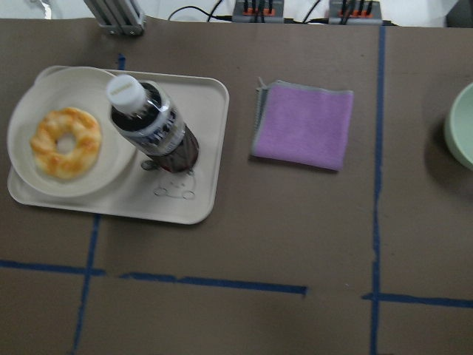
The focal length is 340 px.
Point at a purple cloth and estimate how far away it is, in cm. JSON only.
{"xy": [303, 121], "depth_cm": 48.9}
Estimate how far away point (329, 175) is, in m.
0.485
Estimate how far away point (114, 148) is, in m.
0.508
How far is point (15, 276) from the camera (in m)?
0.487
